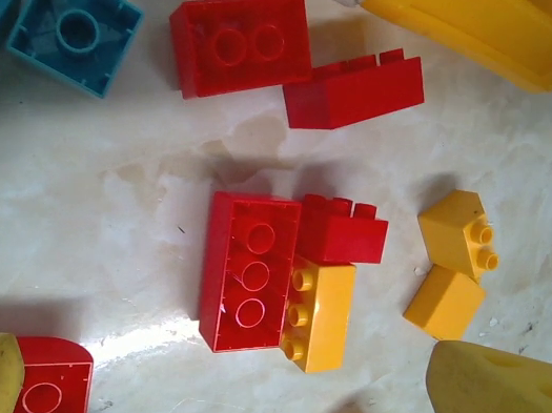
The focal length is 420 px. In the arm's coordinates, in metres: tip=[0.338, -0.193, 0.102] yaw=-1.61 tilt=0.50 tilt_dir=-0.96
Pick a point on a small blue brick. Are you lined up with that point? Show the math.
Small blue brick: pixel (76, 29)
Going straight down, the gripper lands at: (141, 258)
Error right in the image: about -0.023 m
Error up in the image: about 0.085 m
Image right, in the arm's axes = (cos(yaw), sin(yaw)) = (cos(-1.61), sin(-1.61)) = (-0.039, -0.999)
Image up, in the arm's axes = (-sin(yaw), cos(yaw)) = (0.999, -0.039)
Move = error right * image right + error up * image up = -0.023 * (-0.039, -0.999) + 0.085 * (0.999, -0.039) = (0.086, 0.020) m
Target = tip + move = (0.338, -0.193) + (0.086, 0.020) = (0.424, -0.173) m
Distance to move = sqrt(0.086^2 + 0.020^2) = 0.088 m
Lined up (within 0.02 m)? 0.088 >= 0.02, so no
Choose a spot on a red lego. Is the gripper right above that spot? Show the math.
Red lego: pixel (240, 43)
Going straight down, the gripper lands at: (141, 258)
Error right in the image: about 0.033 m
Error up in the image: about 0.083 m
Image right, in the arm's axes = (cos(yaw), sin(yaw)) = (cos(-1.61), sin(-1.61)) = (-0.039, -0.999)
Image up, in the arm's axes = (-sin(yaw), cos(yaw)) = (0.999, -0.039)
Move = error right * image right + error up * image up = 0.033 * (-0.039, -0.999) + 0.083 * (0.999, -0.039) = (0.082, -0.036) m
Target = tip + move = (0.338, -0.193) + (0.082, -0.036) = (0.420, -0.229) m
Distance to move = sqrt(0.082^2 + (-0.036)^2) = 0.090 m
Lined up (within 0.02 m)? 0.090 >= 0.02, so no
